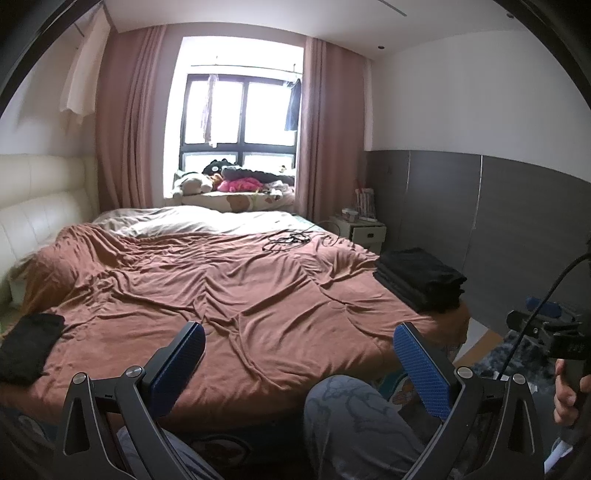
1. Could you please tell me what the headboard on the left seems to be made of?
Padded leather or faux leather
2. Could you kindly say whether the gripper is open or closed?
Open
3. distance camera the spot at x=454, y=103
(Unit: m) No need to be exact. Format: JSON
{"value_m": 1.1}
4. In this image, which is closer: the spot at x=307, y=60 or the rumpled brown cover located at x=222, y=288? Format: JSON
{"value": "rumpled brown cover located at x=222, y=288"}
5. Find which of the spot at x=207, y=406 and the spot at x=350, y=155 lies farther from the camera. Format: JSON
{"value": "spot at x=350, y=155"}
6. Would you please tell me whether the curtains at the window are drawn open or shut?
Drawn open
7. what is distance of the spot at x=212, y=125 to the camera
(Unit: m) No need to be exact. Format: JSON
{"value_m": 2.1}
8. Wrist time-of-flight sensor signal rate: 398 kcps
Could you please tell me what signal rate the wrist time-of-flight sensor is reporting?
The wrist time-of-flight sensor is reporting a signal rate of 398 kcps.
